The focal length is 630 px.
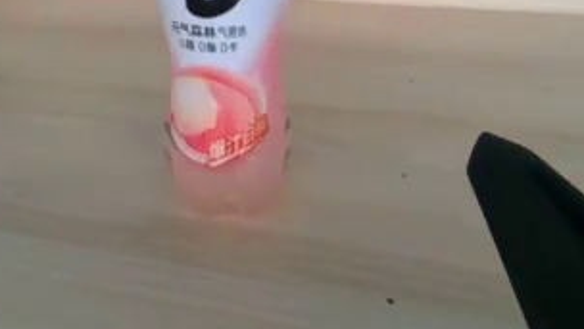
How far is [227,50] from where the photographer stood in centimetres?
27.0

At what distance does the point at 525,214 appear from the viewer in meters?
0.11

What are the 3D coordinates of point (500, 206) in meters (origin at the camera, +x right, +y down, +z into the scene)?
(0.036, 0.008, 0.119)

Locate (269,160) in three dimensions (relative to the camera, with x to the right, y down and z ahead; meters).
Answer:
(-0.011, -0.002, 0.308)

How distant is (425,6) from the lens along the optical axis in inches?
23.12

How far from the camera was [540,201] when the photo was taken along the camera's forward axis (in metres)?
0.11

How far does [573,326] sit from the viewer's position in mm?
98

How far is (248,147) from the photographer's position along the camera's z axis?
29.7 cm

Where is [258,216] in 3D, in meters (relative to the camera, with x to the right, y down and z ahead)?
(-0.018, 0.027, 0.324)

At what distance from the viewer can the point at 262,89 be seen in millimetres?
288

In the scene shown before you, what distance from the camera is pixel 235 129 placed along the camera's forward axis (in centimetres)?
29.0

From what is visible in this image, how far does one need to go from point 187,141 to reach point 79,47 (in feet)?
0.89

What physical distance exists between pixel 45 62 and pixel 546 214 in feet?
1.51

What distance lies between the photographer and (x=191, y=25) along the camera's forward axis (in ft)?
0.87
